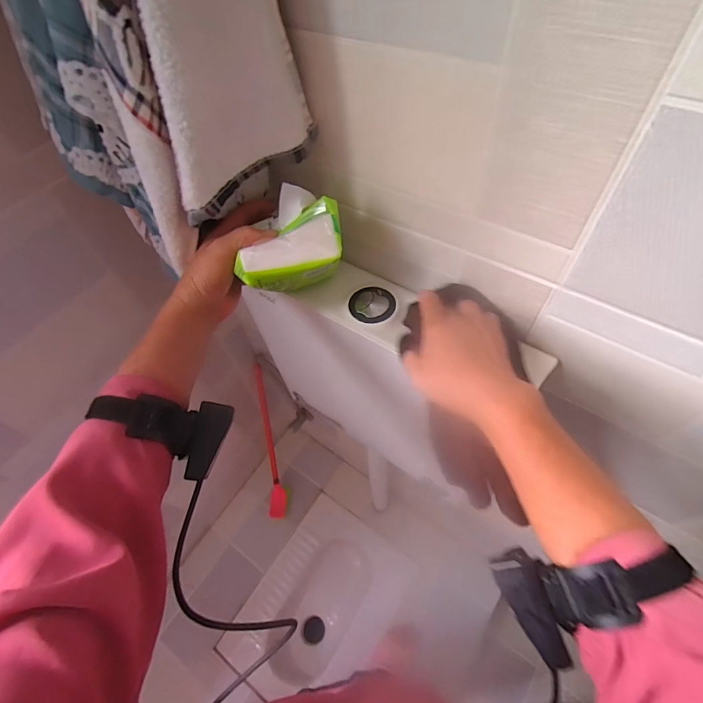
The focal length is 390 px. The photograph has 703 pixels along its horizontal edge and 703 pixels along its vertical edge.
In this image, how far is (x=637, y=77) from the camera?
21.6 cm

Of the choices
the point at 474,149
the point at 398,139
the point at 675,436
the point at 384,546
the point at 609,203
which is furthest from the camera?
the point at 384,546

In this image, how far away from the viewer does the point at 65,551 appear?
250 millimetres

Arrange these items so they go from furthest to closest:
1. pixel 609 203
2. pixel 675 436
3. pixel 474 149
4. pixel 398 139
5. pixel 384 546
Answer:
pixel 384 546, pixel 675 436, pixel 398 139, pixel 474 149, pixel 609 203

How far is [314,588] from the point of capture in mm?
1252

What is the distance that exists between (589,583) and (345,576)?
3.927 feet

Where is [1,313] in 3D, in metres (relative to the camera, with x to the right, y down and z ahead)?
(-0.560, -0.061, 0.618)

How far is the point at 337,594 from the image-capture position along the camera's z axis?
1.256 meters

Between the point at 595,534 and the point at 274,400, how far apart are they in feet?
3.281

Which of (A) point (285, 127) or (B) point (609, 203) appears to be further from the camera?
(A) point (285, 127)

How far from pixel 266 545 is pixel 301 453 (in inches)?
12.07

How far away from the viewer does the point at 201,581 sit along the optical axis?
3.981 feet

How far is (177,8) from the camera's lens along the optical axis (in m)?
0.250

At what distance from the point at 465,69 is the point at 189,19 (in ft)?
0.615

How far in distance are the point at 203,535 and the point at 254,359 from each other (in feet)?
2.190

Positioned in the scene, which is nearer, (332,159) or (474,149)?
(474,149)

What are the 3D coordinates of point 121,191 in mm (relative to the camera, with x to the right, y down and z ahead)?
(-251, -175, 423)

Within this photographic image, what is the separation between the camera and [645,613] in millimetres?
225

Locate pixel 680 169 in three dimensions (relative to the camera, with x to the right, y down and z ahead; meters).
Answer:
(0.199, -0.110, 0.234)

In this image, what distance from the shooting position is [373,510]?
1277 mm

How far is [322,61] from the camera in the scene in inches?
12.74

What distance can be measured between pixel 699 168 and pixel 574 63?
0.316 ft

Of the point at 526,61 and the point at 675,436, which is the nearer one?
the point at 526,61
